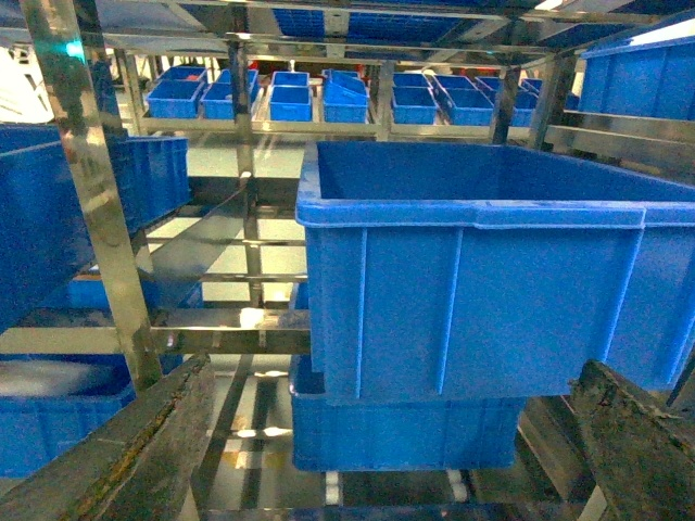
Is pixel x=652, y=369 less than 35 inches out from the lens?
Answer: Yes.
Quick check: how far is pixel x=51, y=274 from pixel x=248, y=505?
Answer: Around 26.6 inches.
Depth estimate for pixel x=248, y=505, please.
Answer: Around 37.2 inches.
How far into the scene is pixel x=346, y=416, counting from the camera?
Answer: Around 28.7 inches.
How far away from the viewer does pixel x=51, y=274 sit?
Answer: Around 20.7 inches.
Pixel x=641, y=272 and pixel x=99, y=475: which is further from the camera?
Answer: Pixel x=641, y=272.
Pixel x=672, y=490 — depth?
Answer: Around 2.8 inches.
how far between pixel x=99, y=475 and pixel x=672, y=490
Answer: Around 3.6 inches.
